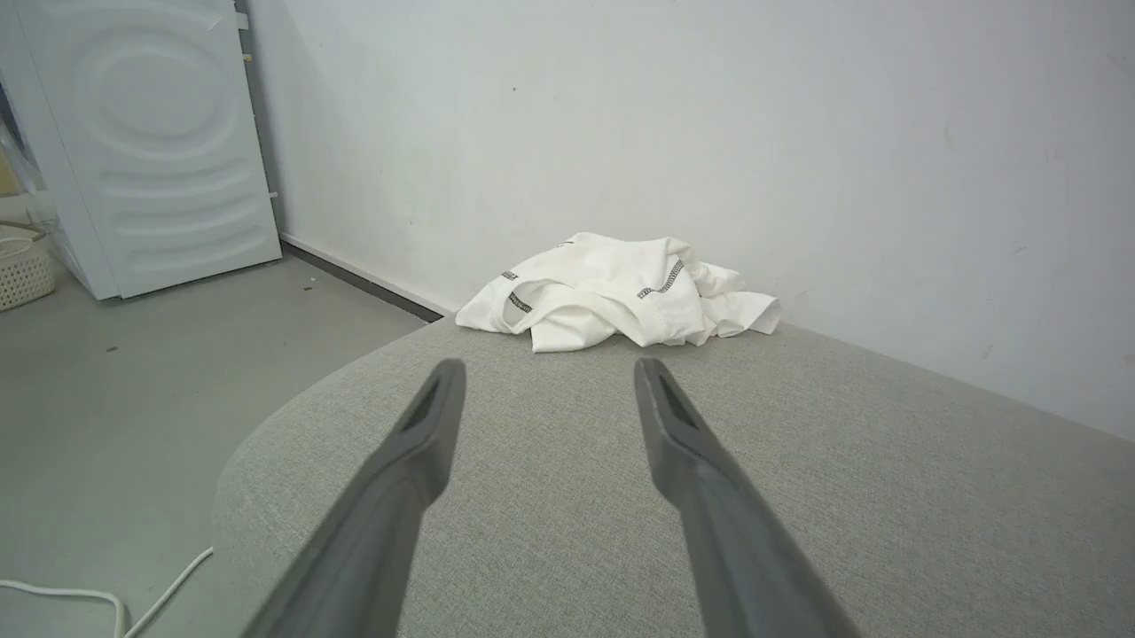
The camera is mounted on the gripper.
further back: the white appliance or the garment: the white appliance
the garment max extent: 293 millimeters
